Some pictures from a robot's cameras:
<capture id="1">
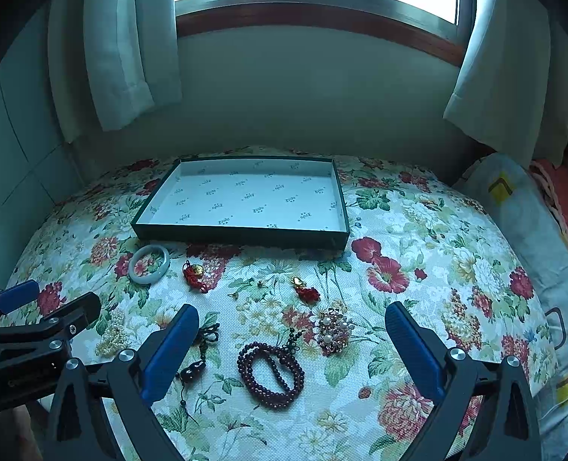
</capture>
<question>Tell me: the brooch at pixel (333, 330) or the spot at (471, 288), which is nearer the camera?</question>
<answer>The brooch at pixel (333, 330)</answer>
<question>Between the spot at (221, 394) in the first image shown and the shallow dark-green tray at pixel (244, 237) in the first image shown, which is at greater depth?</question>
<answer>The shallow dark-green tray at pixel (244, 237) in the first image shown</answer>
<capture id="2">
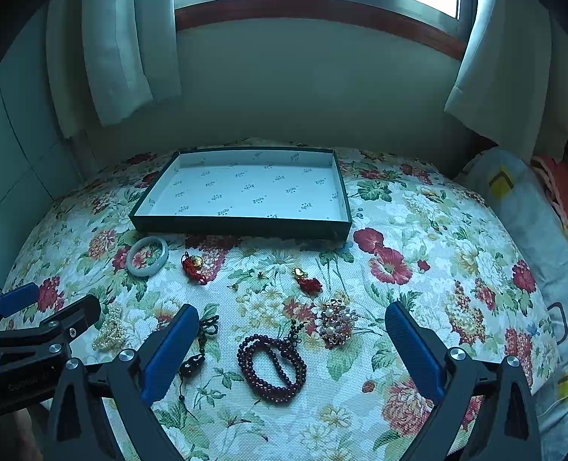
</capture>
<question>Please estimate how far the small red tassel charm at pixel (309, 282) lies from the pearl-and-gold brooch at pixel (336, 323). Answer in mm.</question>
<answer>Approximately 57 millimetres</answer>
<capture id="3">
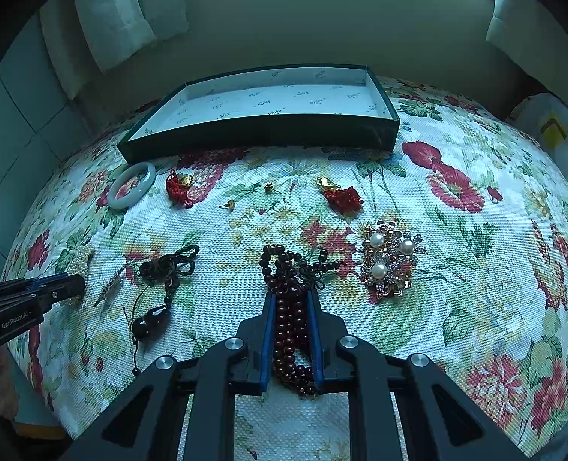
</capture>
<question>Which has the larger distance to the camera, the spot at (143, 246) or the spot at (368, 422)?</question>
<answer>The spot at (143, 246)</answer>
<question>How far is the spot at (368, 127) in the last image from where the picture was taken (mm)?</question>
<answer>Approximately 184 millimetres</answer>
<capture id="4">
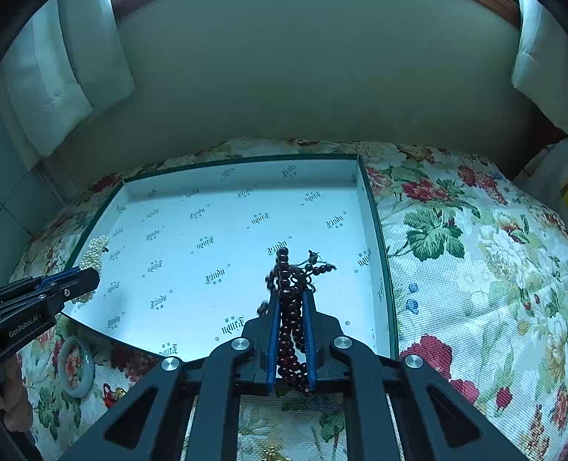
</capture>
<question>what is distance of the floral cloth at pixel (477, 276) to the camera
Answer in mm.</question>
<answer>Approximately 153 millimetres</answer>
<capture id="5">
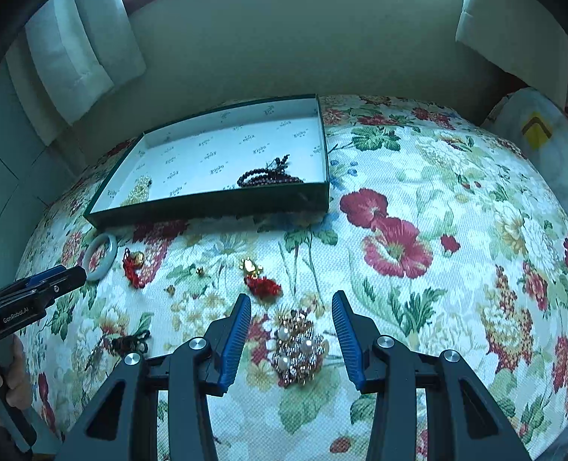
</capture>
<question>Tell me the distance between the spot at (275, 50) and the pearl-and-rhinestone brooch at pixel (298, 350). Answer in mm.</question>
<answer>Approximately 535 millimetres</answer>
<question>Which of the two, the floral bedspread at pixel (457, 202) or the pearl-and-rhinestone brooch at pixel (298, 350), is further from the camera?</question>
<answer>The floral bedspread</answer>
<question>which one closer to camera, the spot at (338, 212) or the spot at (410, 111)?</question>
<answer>The spot at (338, 212)</answer>
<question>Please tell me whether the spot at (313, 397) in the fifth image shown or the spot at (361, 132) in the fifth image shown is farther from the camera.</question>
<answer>The spot at (361, 132) in the fifth image shown</answer>
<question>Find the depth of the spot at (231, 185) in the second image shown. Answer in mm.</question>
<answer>Approximately 404 millimetres</answer>
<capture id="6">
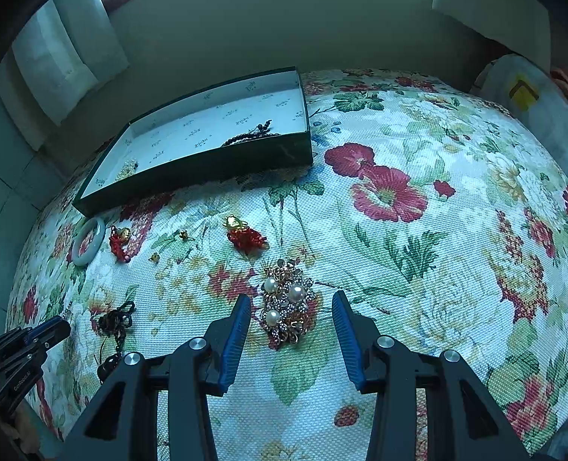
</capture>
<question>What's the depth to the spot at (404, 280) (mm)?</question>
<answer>Approximately 129 millimetres</answer>
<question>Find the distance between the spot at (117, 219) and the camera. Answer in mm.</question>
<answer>Approximately 225 millimetres</answer>
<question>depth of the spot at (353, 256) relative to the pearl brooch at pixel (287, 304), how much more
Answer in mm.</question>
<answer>Approximately 24 millimetres</answer>
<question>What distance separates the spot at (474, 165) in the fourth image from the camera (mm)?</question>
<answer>Approximately 296 millimetres</answer>
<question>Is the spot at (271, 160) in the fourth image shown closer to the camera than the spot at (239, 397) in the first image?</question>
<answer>No</answer>
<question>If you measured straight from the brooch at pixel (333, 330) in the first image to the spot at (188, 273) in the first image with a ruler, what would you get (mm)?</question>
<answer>Approximately 190 millimetres</answer>
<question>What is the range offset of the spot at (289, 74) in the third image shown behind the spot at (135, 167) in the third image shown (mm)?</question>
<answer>Approximately 89 millimetres</answer>
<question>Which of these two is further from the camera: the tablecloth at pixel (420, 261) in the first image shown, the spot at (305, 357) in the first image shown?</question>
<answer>The tablecloth at pixel (420, 261) in the first image shown</answer>
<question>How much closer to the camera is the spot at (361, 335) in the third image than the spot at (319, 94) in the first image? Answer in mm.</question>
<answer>406 millimetres</answer>
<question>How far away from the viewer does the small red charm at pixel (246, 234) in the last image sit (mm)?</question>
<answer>Approximately 155 millimetres</answer>
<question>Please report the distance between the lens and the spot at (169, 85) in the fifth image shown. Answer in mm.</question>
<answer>Approximately 426 millimetres</answer>
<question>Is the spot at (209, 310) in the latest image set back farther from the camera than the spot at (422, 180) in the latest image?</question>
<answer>No</answer>
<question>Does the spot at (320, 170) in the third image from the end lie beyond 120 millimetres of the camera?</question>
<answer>Yes</answer>
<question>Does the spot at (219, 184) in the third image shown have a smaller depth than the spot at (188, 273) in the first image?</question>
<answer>Yes</answer>
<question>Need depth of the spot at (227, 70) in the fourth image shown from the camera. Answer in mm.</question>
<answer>Approximately 317 millimetres</answer>
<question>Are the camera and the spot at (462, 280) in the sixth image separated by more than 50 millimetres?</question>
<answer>Yes</answer>
